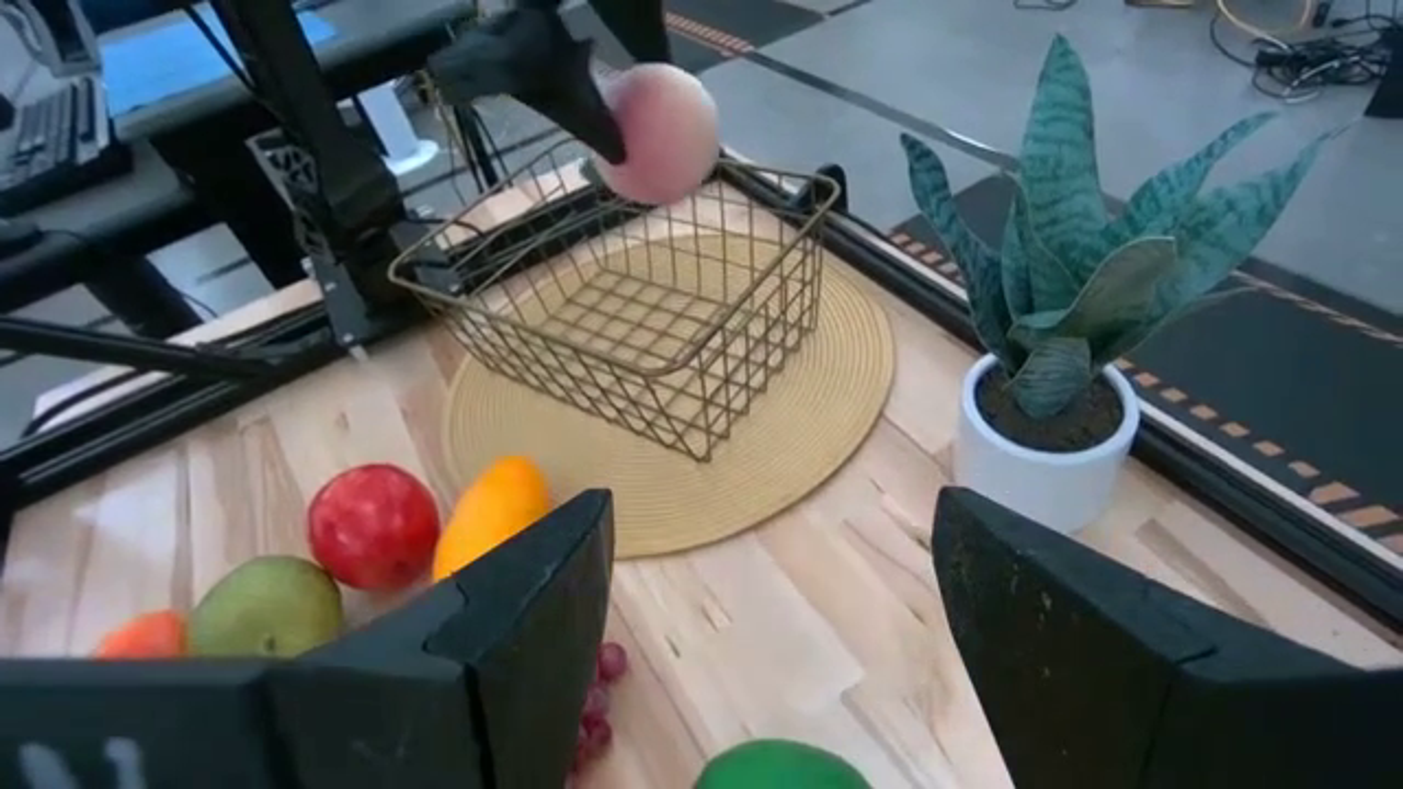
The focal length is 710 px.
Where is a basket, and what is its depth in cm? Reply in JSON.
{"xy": [630, 305], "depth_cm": 66.4}
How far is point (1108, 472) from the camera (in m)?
0.39
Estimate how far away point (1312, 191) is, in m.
1.91
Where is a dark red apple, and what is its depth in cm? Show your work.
Location: (373, 513)
Opposite edges: (373, 465), (373, 588)
Size in pixels = 588 - 465 = 123 px
True size ~ 7.9 cm
Depth = focal length * true size / size in pixels = 710 * 7.9 / 123 = 45.6 cm
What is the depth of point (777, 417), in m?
0.53
